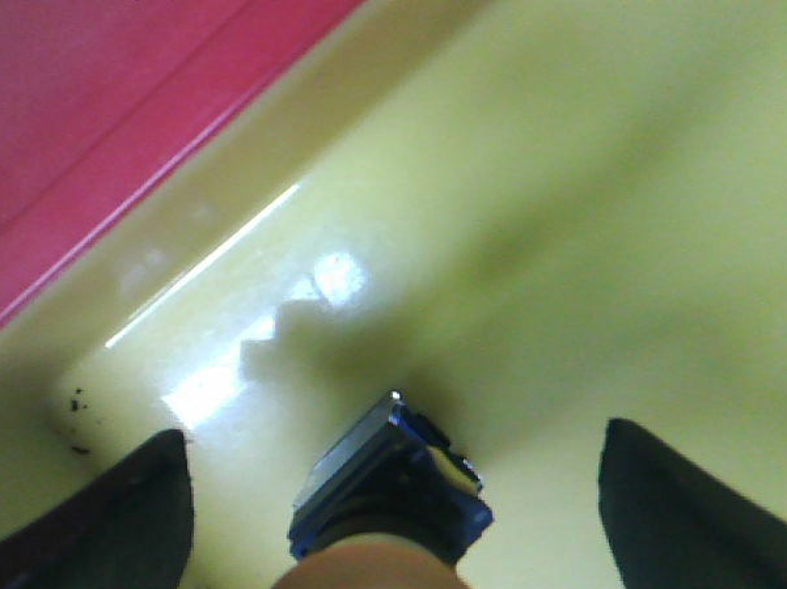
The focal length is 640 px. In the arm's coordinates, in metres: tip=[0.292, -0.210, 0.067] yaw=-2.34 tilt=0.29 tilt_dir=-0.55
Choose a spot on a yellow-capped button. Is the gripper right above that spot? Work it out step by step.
Yellow-capped button: pixel (390, 503)
Spot straight below the gripper: (413, 447)
Gap right in the image ≈ -0.005 m
Gap up in the image ≈ -0.012 m
Image right, in the arm's axes = (cos(yaw), sin(yaw)) = (cos(-2.34), sin(-2.34)) = (-0.696, -0.718)
Image up, in the arm's axes = (-sin(yaw), cos(yaw)) = (0.718, -0.696)
Move = gap right * image right + gap up * image up = -0.005 * (-0.696, -0.718) + (-0.012) * (0.718, -0.696) = (-0.005, 0.012) m
Goal = tip + move = (0.292, -0.210) + (-0.005, 0.012) = (0.287, -0.198) m
Length of the move = sqrt((-0.005)^2 + 0.012^2) = 0.013 m
Lined up (within 0.02 m)? 0.013 < 0.02, so yes
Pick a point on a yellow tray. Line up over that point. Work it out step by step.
Yellow tray: pixel (567, 236)
Spot straight below the gripper: (413, 447)
Gap right in the image ≈ 0.038 m
Gap up in the image ≈ 0.043 m
Image right, in the arm's axes = (cos(yaw), sin(yaw)) = (cos(-2.34), sin(-2.34)) = (-0.696, -0.718)
Image up, in the arm's axes = (-sin(yaw), cos(yaw)) = (0.718, -0.696)
Move = gap right * image right + gap up * image up = 0.038 * (-0.696, -0.718) + 0.043 * (0.718, -0.696) = (0.004, -0.057) m
Goal = tip + move = (0.292, -0.210) + (0.004, -0.057) = (0.296, -0.267) m
Length of the move = sqrt(0.004^2 + (-0.057)^2) = 0.057 m
Already lined up (within 0.02 m)? 0.057 >= 0.02, so no
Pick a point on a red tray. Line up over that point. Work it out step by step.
Red tray: pixel (97, 118)
Spot straight below the gripper: (413, 447)
Gap right in the image ≈ -0.079 m
Gap up in the image ≈ 0.076 m
Image right, in the arm's axes = (cos(yaw), sin(yaw)) = (cos(-2.34), sin(-2.34)) = (-0.696, -0.718)
Image up, in the arm's axes = (-sin(yaw), cos(yaw)) = (0.718, -0.696)
Move = gap right * image right + gap up * image up = -0.079 * (-0.696, -0.718) + 0.076 * (0.718, -0.696) = (0.110, 0.004) m
Goal = tip + move = (0.292, -0.210) + (0.110, 0.004) = (0.402, -0.206) m
Length of the move = sqrt(0.110^2 + 0.004^2) = 0.110 m
Already lined up (within 0.02 m)? 0.110 >= 0.02, so no
